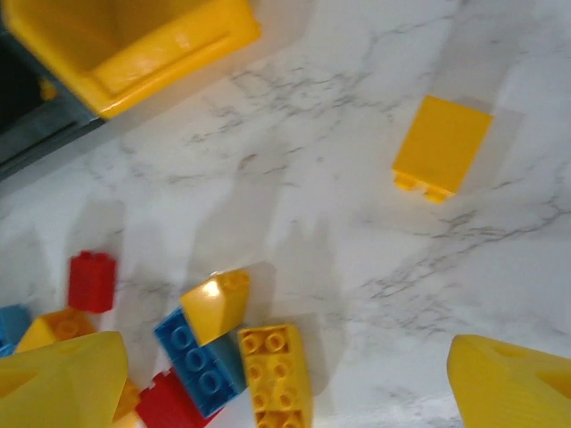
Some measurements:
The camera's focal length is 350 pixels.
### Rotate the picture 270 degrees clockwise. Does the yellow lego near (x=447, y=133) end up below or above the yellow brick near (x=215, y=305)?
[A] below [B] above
B

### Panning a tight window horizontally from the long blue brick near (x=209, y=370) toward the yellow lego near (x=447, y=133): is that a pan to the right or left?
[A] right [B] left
A

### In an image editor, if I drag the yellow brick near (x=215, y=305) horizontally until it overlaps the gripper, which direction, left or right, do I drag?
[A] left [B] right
B

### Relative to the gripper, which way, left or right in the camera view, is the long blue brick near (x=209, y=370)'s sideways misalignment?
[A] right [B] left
B

